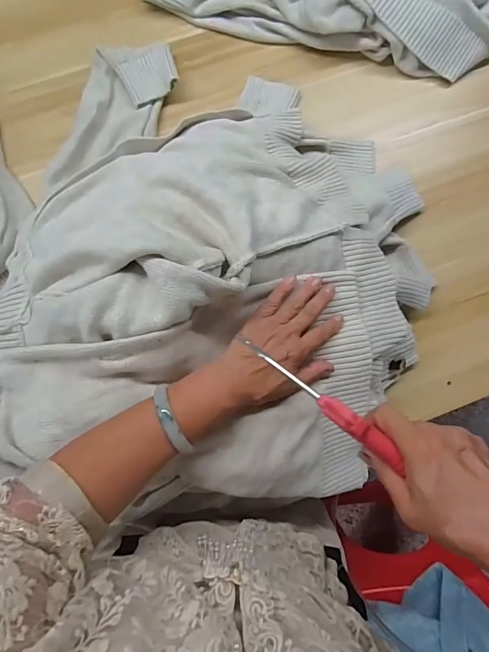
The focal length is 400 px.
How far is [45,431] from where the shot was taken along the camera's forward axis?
15.72 inches

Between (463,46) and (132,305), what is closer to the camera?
(132,305)

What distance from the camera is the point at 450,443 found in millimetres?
297

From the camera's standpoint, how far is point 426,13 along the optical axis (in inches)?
21.56

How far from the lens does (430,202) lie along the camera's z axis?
0.628m

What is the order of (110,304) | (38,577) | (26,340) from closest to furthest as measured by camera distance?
1. (38,577)
2. (110,304)
3. (26,340)

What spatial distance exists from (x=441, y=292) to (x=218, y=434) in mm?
410

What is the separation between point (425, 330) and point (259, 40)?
0.538 meters

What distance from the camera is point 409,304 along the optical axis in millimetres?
558

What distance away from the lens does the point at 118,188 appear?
0.503 meters

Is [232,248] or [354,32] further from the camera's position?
[354,32]

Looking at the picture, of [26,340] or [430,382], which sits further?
[430,382]

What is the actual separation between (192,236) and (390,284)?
25.9 cm

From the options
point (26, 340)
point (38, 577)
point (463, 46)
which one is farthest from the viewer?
point (463, 46)

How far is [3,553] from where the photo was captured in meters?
0.273

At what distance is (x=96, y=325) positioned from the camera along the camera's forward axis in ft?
1.255

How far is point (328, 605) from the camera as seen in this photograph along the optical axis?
37.7cm

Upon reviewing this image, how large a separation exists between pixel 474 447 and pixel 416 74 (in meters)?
0.582

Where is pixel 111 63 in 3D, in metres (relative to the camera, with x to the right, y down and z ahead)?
(-0.201, -0.402, 0.580)

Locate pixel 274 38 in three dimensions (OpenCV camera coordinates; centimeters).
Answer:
(4.9, -46.8, 60.7)

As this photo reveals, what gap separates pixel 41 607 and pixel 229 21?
756 millimetres

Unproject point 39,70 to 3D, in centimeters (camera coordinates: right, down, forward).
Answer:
(-32.9, -41.2, 61.7)

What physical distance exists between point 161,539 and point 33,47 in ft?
2.417
